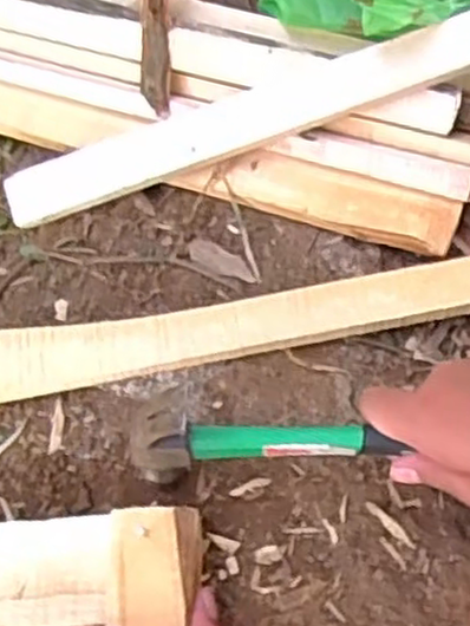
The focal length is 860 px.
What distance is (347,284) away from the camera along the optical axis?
21.06 inches

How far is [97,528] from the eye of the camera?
48.3cm

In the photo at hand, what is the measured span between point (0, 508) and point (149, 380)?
0.11 metres

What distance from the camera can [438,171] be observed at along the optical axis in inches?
21.23

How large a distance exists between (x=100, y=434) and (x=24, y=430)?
0.165 ft

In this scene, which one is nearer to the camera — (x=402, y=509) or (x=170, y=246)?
(x=402, y=509)

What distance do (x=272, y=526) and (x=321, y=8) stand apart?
1.090 feet

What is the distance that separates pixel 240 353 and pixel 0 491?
163 millimetres

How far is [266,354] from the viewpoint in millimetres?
534

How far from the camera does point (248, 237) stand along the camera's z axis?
0.57m

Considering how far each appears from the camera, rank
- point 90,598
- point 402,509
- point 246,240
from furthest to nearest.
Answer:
point 246,240
point 402,509
point 90,598

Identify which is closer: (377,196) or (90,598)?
(90,598)

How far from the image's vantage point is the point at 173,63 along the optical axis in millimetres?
593

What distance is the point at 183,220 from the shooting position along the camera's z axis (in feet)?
1.92

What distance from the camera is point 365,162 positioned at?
0.55 m

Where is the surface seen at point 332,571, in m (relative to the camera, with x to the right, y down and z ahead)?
(0.057, 0.148, 0.498)

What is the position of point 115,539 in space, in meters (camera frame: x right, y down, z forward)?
(-0.063, 0.120, 0.469)

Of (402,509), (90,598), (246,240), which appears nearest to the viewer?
(90,598)

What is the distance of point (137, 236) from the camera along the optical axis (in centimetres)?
58.6

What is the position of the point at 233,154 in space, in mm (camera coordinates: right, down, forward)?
(-1, -106, 566)

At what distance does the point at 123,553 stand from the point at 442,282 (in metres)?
0.24

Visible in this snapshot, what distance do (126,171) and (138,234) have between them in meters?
0.04

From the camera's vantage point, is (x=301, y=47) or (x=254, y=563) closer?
(x=254, y=563)
